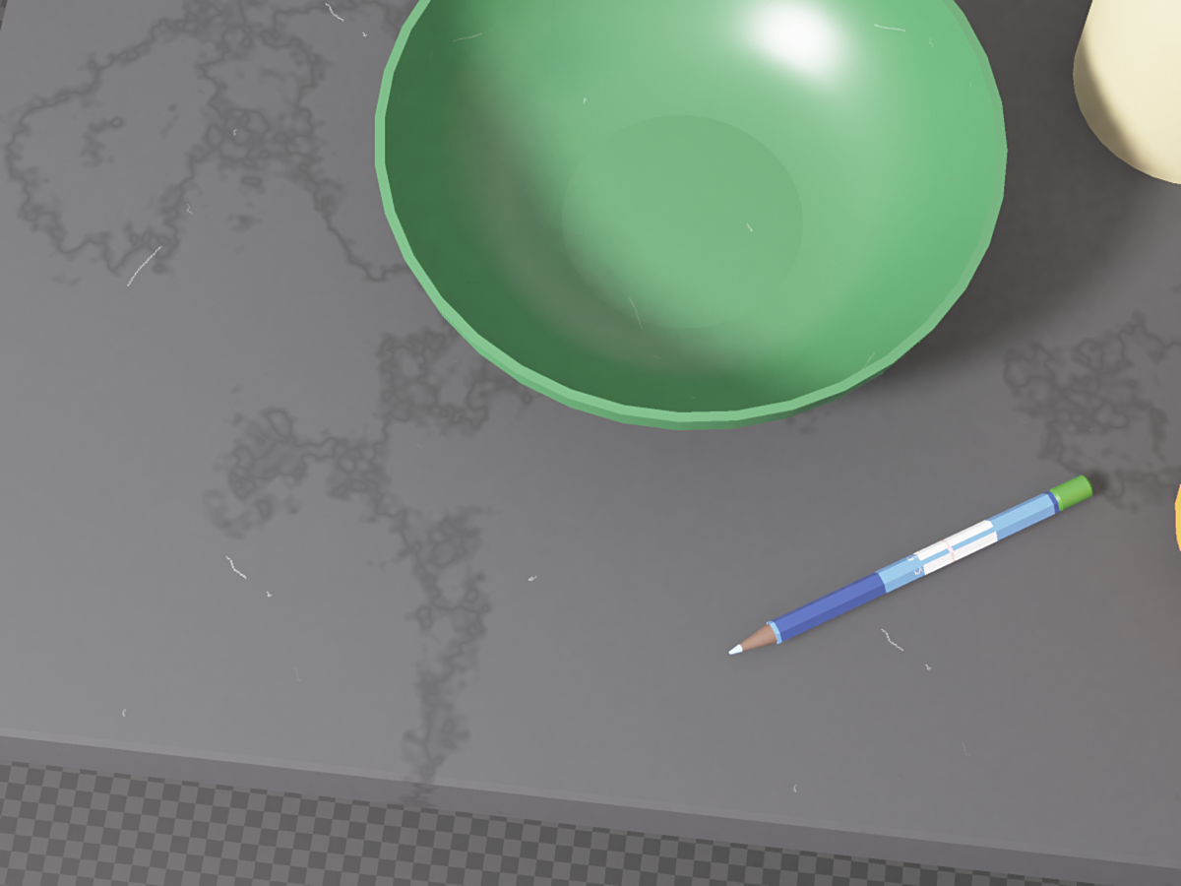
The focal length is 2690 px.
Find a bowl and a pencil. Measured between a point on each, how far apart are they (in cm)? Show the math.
Bowl: pixel (691, 192), depth ≈ 87.6 cm
Pencil: pixel (919, 563), depth ≈ 82.1 cm
Gap across the image ≈ 13.6 cm
Depth gap = 87.6 − 82.1 = 5.5 cm
Distance = √(gap across the image² + depth gap²) = √(13.6² + 5.5²) = 14.7 cm
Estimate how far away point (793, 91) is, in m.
0.89
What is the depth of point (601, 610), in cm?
82.1
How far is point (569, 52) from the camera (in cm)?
88.4
